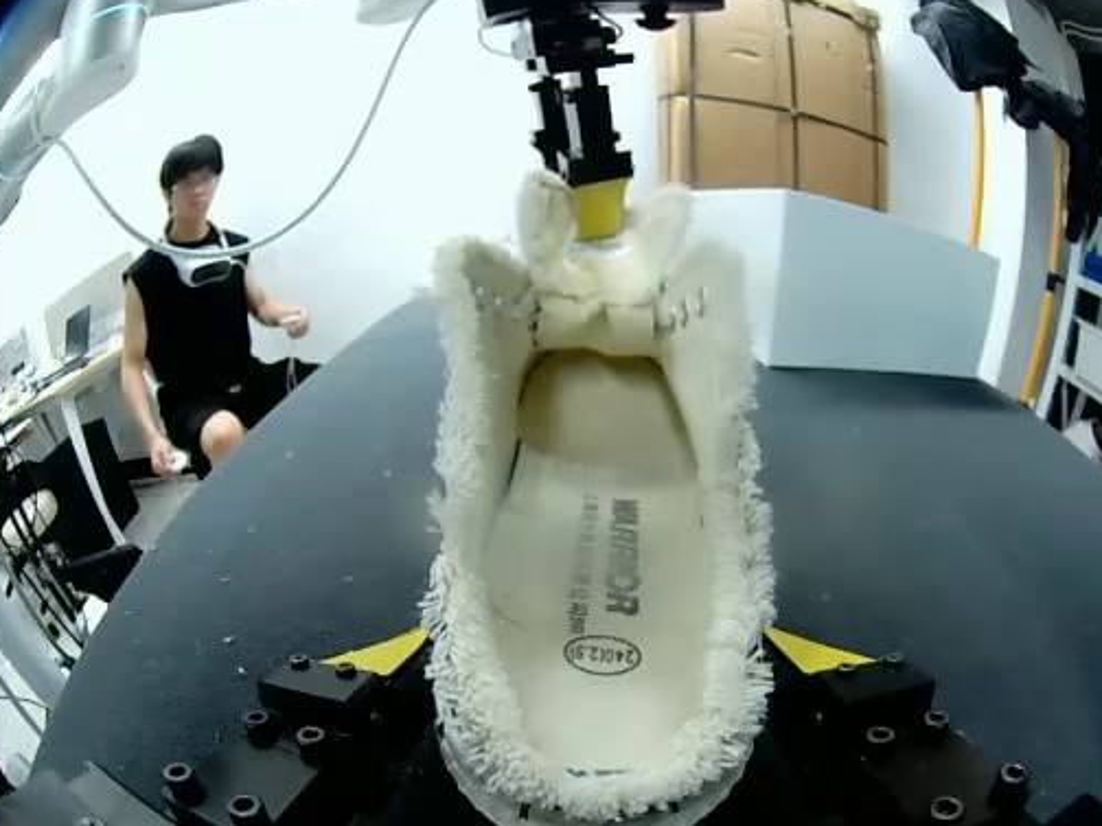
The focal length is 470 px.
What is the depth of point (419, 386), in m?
0.300
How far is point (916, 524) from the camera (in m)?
0.174
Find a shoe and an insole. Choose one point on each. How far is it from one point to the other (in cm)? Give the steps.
Shoe: pixel (601, 599), depth ≈ 11.4 cm
Insole: pixel (594, 555), depth ≈ 12.6 cm
Offset in the image plane ≈ 1.0 cm
Depth offset = 12.6 - 11.4 = 1.2 cm
Distance = sqrt(offset in the image plane^2 + depth offset^2) = sqrt(1.0^2 + 1.2^2) = 1.6 cm
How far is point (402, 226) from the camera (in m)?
1.252
